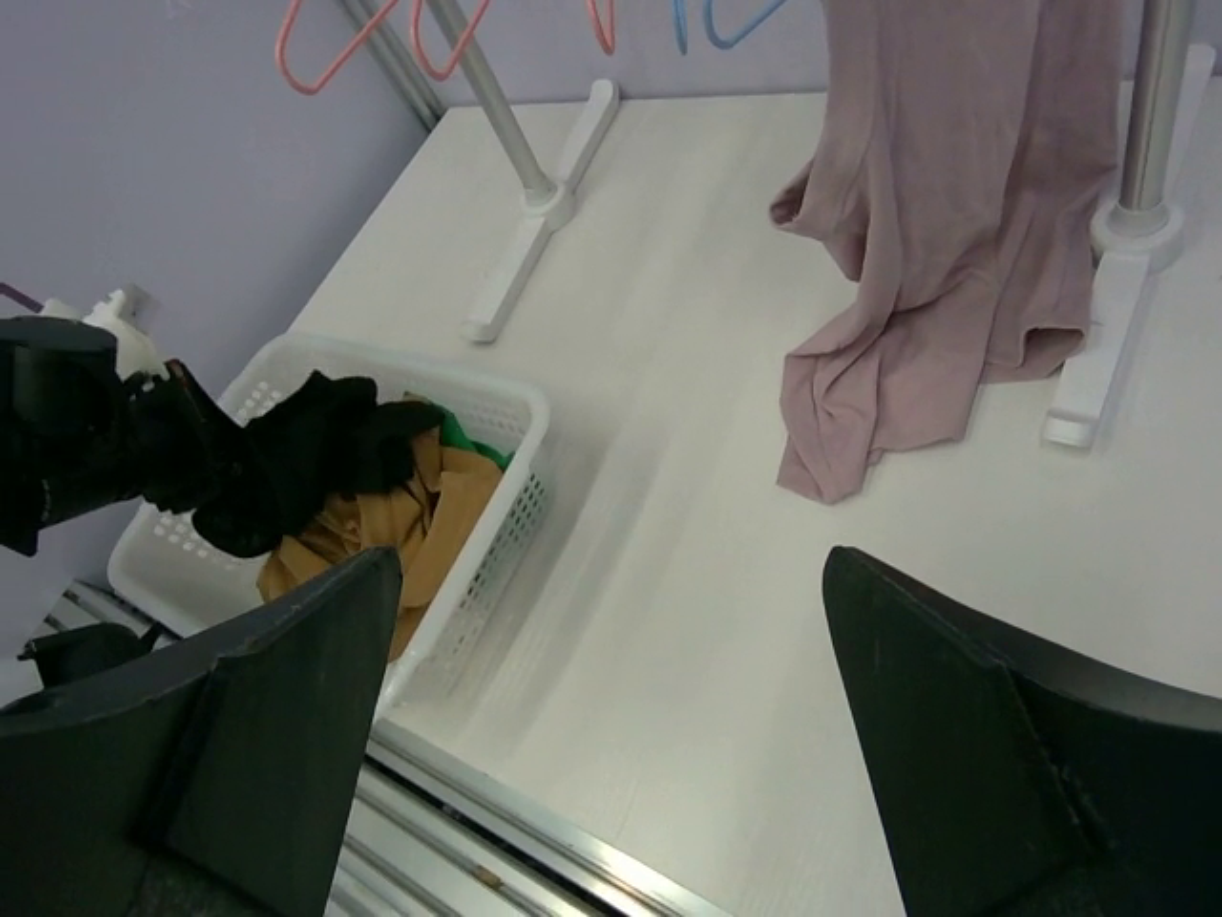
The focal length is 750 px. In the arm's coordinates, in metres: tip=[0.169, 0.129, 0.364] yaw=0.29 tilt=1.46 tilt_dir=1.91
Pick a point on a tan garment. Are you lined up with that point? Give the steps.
Tan garment: at (426, 516)
Going straight down, the gripper lands at: (848, 814)
Gap right in the picture ≈ -0.244 m
Gap up in the picture ≈ 0.192 m
Picture right, in the arm's axes = (cos(yaw), sin(yaw)) = (cos(0.29), sin(0.29)) = (0.958, 0.286)
Picture up, in the arm's axes = (-sin(yaw), cos(yaw)) = (-0.286, 0.958)
Move = gap right * picture right + gap up * picture up = -0.244 * (0.958, 0.286) + 0.192 * (-0.286, 0.958) = (-0.289, 0.114) m
New position = tip + move = (0.169, 0.129) + (-0.289, 0.114) = (-0.120, 0.243) m
Distance to move = sqrt((-0.289)^2 + 0.114^2) = 0.311 m
Lined up (within 0.02 m)? 0.311 >= 0.02, so no
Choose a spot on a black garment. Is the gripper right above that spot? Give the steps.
Black garment: at (329, 440)
Going straight down, the gripper lands at: (848, 814)
Gap right in the picture ≈ -0.299 m
Gap up in the picture ≈ 0.239 m
Picture right, in the arm's axes = (cos(yaw), sin(yaw)) = (cos(0.29), sin(0.29)) = (0.958, 0.286)
Picture up, in the arm's axes = (-sin(yaw), cos(yaw)) = (-0.286, 0.958)
Move = gap right * picture right + gap up * picture up = -0.299 * (0.958, 0.286) + 0.239 * (-0.286, 0.958) = (-0.355, 0.143) m
New position = tip + move = (0.169, 0.129) + (-0.355, 0.143) = (-0.186, 0.272) m
Distance to move = sqrt((-0.355)^2 + 0.143^2) = 0.383 m
Lined up (within 0.02 m)? 0.383 >= 0.02, so no
